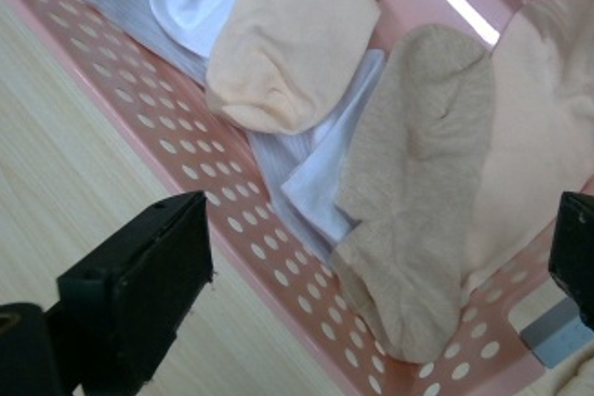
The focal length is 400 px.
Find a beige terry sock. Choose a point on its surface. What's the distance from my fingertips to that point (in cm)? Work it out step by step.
Where the fingertips would meet: at (376, 207), depth ≈ 11.2 cm
Beige terry sock: at (419, 143), depth ≈ 20.9 cm
Forward = object depth − fingertip depth = 20.9 − 11.2 = 9.7 cm
Right of the fingertips ≈ 3.0 cm
Down from the fingertips ≈ -2.8 cm
Distance = √(forward² + right² + down²) = √(9.7² + 3.0² + (-2.8)²) = 10.5 cm
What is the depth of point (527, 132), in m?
0.214
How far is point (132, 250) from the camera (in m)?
0.067
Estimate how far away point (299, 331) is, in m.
0.155
